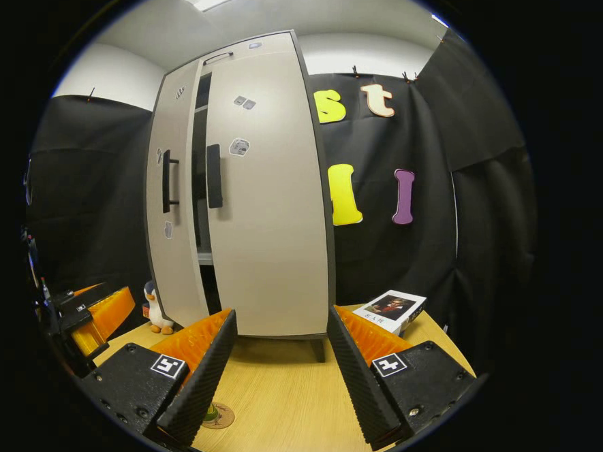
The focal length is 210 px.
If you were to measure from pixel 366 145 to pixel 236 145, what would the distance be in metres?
0.69

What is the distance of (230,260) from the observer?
365mm

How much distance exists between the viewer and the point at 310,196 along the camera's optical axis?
359 millimetres

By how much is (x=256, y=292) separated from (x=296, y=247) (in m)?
0.12

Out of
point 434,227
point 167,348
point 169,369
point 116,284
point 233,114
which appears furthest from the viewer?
point 434,227

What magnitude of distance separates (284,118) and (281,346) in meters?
0.67

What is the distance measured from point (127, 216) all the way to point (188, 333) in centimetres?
96.0

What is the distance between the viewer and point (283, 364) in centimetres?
42.1

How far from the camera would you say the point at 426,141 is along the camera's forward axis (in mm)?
821

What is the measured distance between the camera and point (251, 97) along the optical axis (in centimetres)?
34.3

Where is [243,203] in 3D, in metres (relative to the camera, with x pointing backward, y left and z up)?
(-0.359, 0.103, 0.047)

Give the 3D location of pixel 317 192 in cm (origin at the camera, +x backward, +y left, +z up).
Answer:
(-35.9, -2.8, 6.6)

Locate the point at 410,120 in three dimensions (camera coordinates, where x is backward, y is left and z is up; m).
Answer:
(-0.808, -0.602, 0.643)

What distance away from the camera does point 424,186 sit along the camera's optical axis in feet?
2.78

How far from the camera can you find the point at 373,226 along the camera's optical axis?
2.857 feet

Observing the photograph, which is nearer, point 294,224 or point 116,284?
point 294,224

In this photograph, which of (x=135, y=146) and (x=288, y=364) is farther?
(x=135, y=146)

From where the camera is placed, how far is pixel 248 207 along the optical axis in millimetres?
359

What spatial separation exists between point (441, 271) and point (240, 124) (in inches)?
45.61

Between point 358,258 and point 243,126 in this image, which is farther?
point 358,258

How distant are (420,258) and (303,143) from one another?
865 millimetres

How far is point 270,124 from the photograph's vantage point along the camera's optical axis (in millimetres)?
349

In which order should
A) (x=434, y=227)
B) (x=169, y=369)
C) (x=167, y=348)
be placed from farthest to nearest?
(x=434, y=227), (x=167, y=348), (x=169, y=369)
